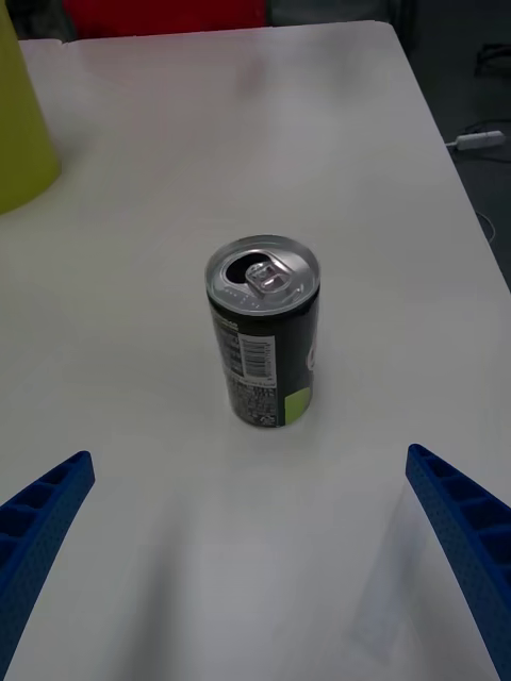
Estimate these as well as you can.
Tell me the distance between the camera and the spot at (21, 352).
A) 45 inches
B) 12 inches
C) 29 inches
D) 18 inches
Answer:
B)
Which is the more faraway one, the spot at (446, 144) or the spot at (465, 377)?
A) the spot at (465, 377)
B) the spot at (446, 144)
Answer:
B)
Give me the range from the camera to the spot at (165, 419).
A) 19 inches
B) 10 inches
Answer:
B)
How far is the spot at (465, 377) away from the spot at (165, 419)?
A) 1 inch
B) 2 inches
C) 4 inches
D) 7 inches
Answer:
D)
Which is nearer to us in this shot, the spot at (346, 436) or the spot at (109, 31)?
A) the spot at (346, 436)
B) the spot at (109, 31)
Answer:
A)
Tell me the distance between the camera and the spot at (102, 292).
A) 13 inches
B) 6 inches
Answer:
A)
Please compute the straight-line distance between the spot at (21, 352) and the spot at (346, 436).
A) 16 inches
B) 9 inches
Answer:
B)
